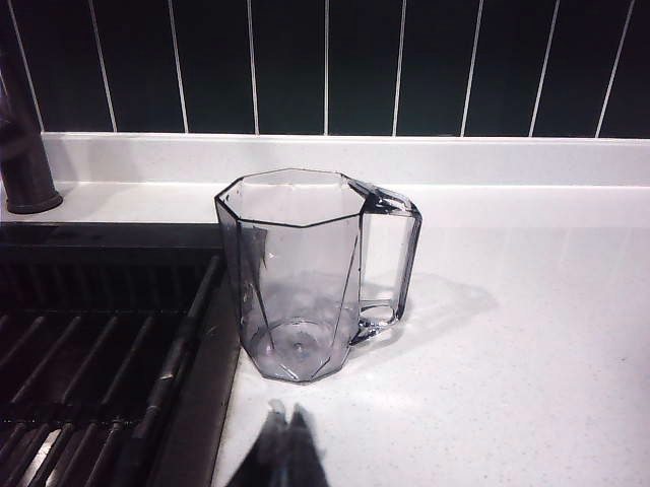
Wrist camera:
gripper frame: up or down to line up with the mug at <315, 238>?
down
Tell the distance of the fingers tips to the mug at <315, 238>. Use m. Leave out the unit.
0.128
